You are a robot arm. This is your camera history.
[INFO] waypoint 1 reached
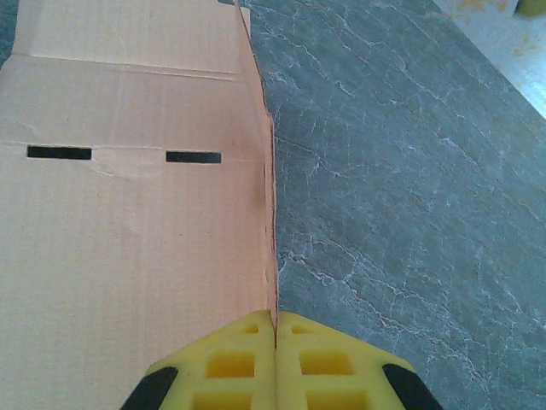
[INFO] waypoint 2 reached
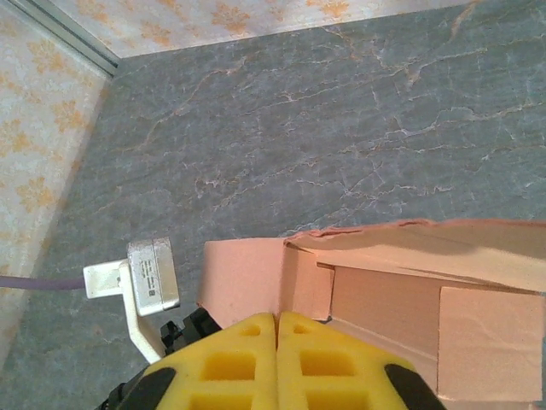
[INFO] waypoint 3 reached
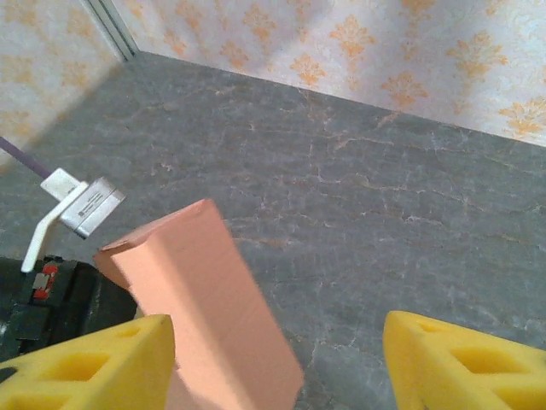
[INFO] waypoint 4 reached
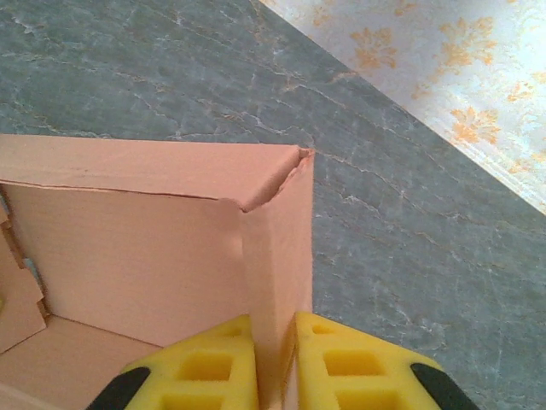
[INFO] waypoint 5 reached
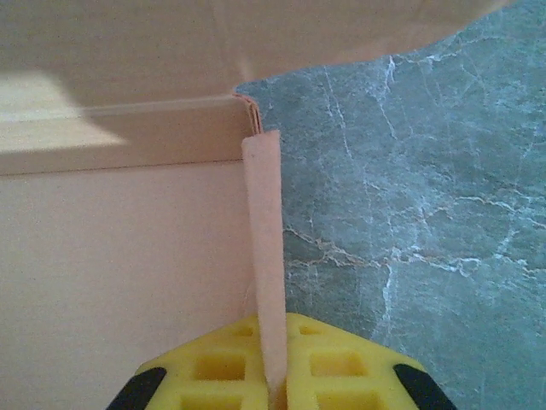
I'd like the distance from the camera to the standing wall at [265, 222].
Approximately 2.2 inches.

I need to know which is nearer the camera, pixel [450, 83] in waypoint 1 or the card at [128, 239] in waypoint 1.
Looks like the card at [128, 239] in waypoint 1.

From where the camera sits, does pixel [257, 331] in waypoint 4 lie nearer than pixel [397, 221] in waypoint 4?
yep

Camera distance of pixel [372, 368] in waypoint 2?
Approximately 2.4 inches.

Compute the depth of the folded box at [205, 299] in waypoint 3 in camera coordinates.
It's roughly 5.2 inches from the lens.

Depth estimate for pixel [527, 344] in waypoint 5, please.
Estimated at 4.0 inches.

